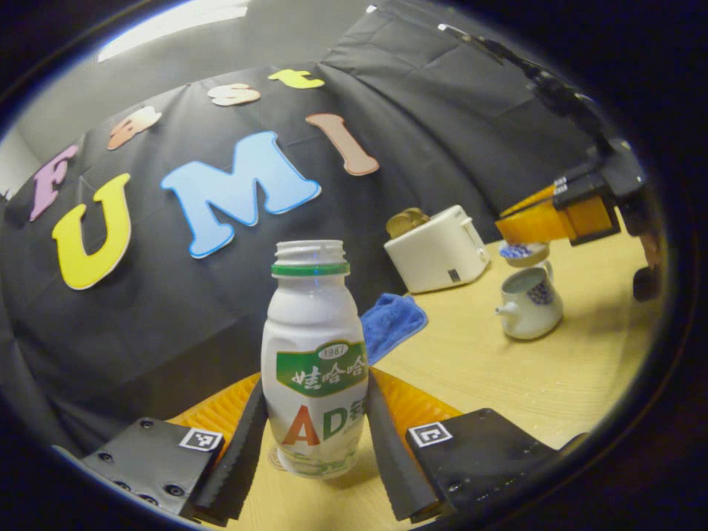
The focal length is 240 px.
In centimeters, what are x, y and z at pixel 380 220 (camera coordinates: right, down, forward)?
(7.8, -14.2, 64.4)

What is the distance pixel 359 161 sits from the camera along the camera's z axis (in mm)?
663

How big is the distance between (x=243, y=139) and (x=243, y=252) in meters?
0.398

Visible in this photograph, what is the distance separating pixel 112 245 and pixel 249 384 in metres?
0.646

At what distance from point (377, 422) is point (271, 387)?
0.053 m

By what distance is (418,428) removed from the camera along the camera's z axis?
0.214 feet

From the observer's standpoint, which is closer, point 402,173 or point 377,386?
point 377,386

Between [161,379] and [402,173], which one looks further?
[402,173]

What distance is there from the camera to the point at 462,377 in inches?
9.09

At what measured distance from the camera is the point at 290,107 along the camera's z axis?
61.7 cm

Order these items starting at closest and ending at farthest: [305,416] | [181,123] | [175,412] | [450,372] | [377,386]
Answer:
[305,416] < [377,386] < [450,372] < [175,412] < [181,123]

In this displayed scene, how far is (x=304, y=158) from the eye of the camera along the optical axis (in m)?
0.595

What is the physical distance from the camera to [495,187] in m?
0.743

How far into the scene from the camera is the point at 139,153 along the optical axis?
42.3cm

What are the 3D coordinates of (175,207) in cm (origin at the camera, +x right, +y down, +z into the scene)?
(-44.4, -17.5, 45.7)

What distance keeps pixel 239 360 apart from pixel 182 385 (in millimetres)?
187

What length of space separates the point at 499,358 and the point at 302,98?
97.5 centimetres

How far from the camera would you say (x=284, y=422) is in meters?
0.089

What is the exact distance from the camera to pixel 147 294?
40.4cm

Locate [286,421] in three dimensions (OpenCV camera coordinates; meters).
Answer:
(-0.029, 0.088, 0.089)

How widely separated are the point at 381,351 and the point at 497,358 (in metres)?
0.216

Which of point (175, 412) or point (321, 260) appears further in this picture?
point (175, 412)

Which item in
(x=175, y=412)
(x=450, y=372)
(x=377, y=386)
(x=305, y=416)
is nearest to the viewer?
(x=305, y=416)
